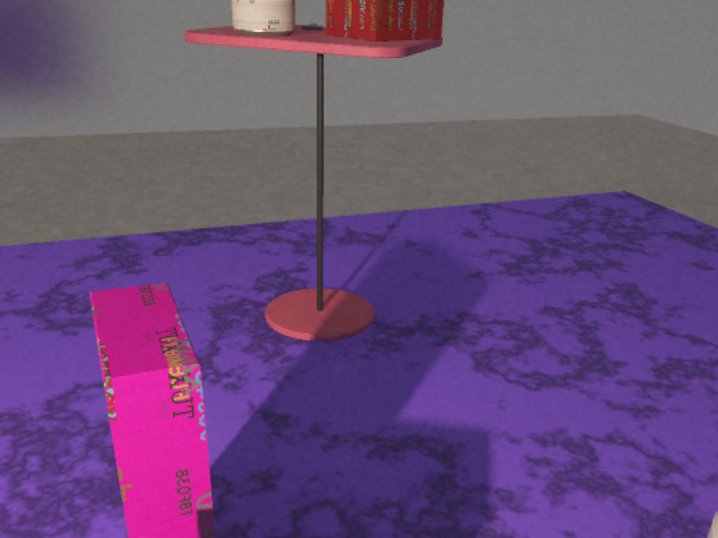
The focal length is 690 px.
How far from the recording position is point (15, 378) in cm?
62.6

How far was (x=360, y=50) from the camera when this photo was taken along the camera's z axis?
1.815 feet

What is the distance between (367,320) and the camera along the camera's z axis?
0.734m

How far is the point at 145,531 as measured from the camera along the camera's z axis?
0.313 meters

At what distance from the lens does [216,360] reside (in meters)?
0.664

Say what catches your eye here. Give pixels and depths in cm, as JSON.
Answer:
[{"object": "box", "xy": [155, 415], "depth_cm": 29.4}]
